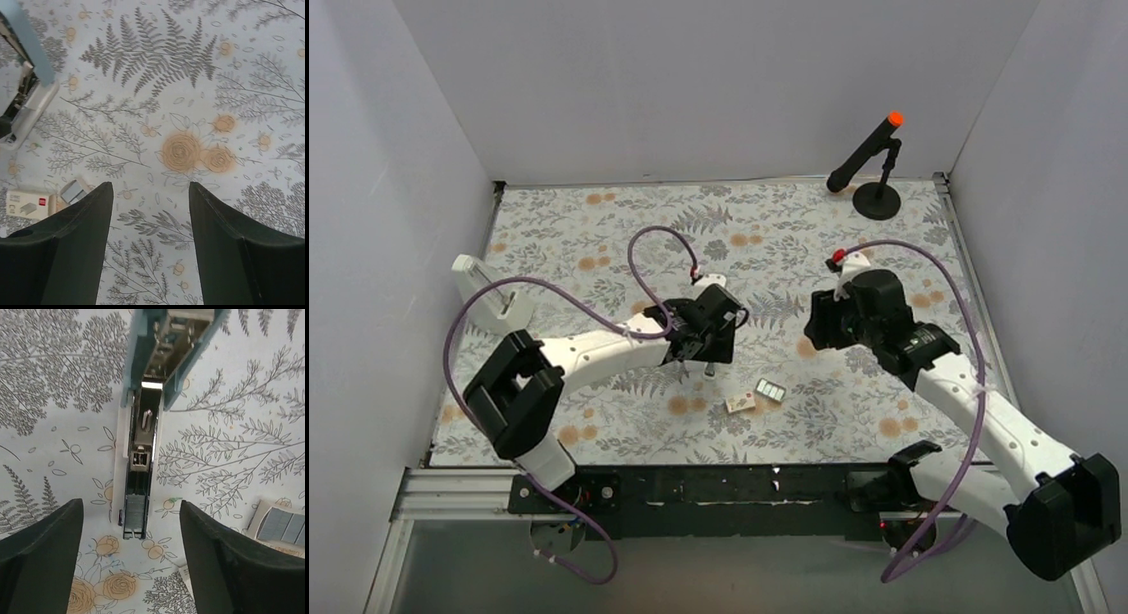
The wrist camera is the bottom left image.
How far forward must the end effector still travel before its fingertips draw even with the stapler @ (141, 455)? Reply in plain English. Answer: The along-axis distance from the fingertips to the stapler @ (141, 455) works out to 3.0 centimeters.
